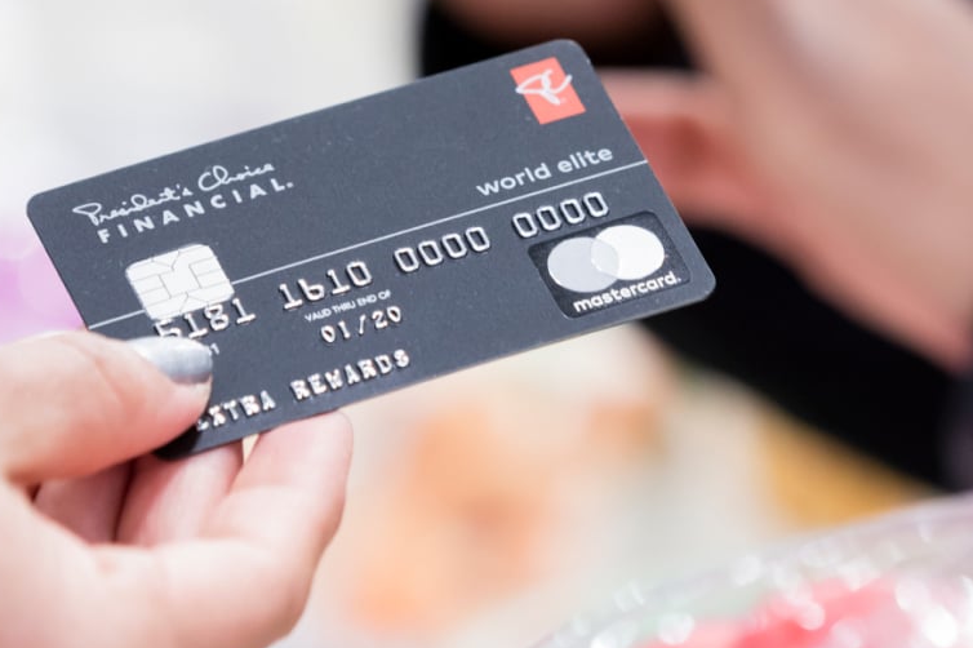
how long is the credit card @ <381, 242> actually, not in the image
A: 18 centimetres B: 9 centimetres
Answer: B
How far from the camera would you say the credit card @ <381, 242> is?
A: 12 centimetres B: 21 centimetres C: 37 centimetres D: 7 centimetres
Answer: C
